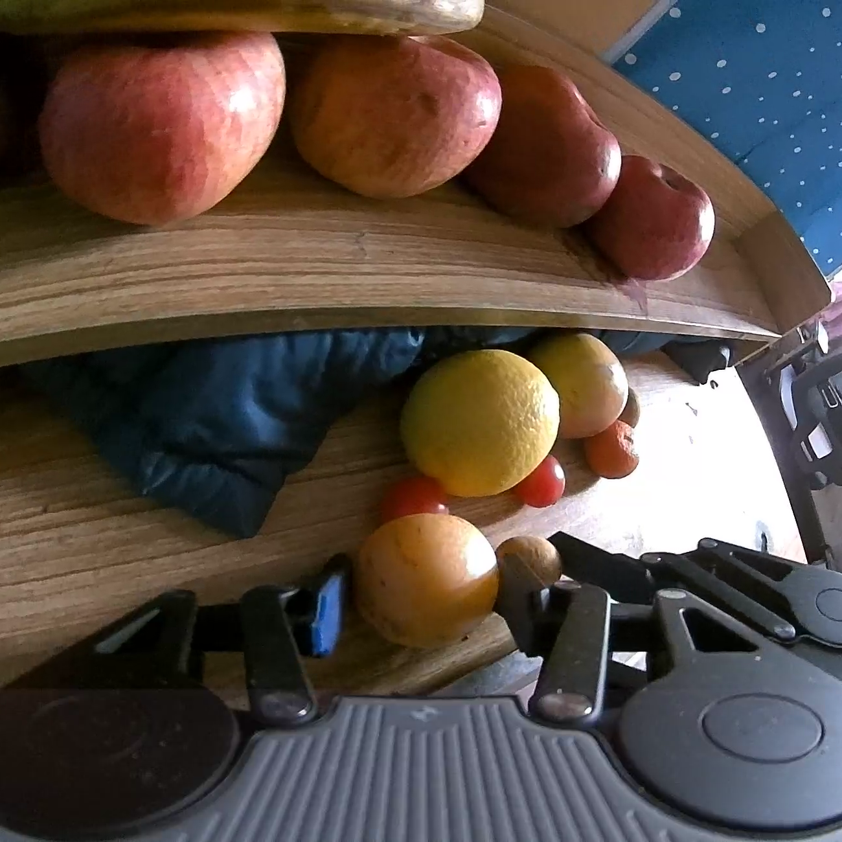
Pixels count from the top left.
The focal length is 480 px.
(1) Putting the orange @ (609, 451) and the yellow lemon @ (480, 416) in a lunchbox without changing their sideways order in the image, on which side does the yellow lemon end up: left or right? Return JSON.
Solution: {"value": "left"}
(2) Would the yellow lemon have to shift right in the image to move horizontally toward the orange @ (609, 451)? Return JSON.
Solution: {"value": "yes"}
